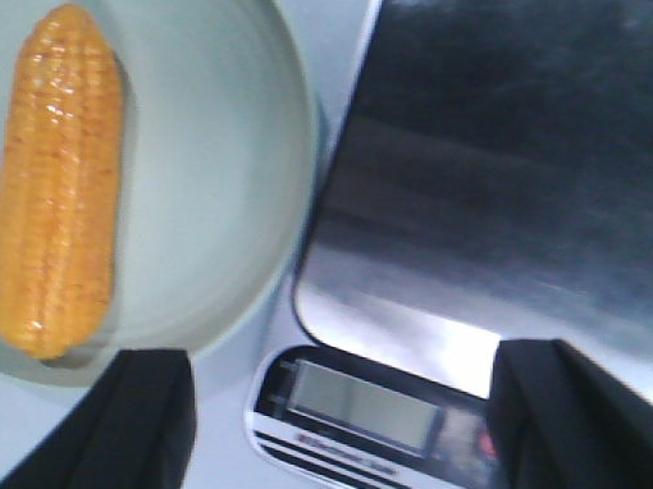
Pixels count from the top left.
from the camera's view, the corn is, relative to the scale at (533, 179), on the left.
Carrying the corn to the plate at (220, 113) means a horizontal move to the right in the frame.
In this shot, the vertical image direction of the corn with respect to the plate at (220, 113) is down.
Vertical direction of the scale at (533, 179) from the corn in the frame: up
